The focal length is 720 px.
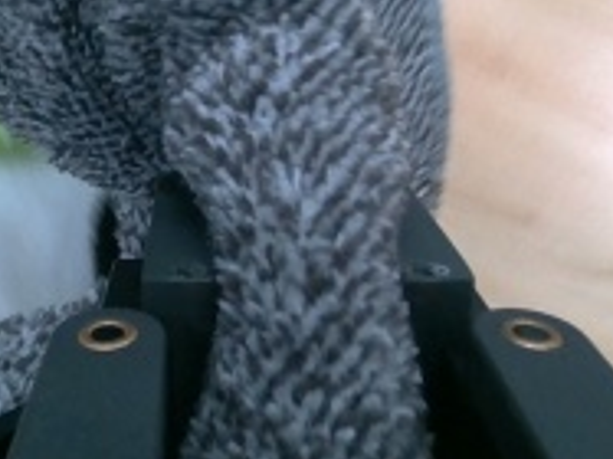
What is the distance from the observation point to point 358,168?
8.1cm

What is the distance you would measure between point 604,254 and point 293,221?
216 mm

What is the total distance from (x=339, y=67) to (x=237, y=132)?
0.047 feet

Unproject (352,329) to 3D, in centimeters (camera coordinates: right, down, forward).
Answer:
(0.4, 1.0, 7.3)

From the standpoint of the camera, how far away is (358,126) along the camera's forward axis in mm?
82

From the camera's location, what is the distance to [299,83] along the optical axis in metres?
0.081

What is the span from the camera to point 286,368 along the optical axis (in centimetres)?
7.2

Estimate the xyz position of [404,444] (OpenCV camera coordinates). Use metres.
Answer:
(0.009, 0.020, 0.071)

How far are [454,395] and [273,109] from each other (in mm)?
36

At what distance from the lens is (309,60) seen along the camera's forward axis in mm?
82

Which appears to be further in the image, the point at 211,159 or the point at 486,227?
the point at 486,227

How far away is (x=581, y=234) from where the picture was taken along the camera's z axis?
0.882 ft

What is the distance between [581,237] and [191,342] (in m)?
0.220

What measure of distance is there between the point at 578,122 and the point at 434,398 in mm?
243

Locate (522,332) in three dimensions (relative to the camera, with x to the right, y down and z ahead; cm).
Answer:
(2.2, 1.1, 7.8)

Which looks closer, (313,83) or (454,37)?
(313,83)

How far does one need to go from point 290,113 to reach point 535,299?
0.637 ft

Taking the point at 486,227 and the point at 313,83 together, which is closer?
the point at 313,83

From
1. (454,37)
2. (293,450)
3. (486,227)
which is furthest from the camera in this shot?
(454,37)

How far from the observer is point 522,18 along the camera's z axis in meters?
0.326

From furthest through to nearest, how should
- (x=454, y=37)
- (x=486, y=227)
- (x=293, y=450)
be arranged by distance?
(x=454, y=37) > (x=486, y=227) > (x=293, y=450)

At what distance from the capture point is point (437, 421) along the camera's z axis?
0.079 metres

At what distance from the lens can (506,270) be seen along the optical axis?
259 mm
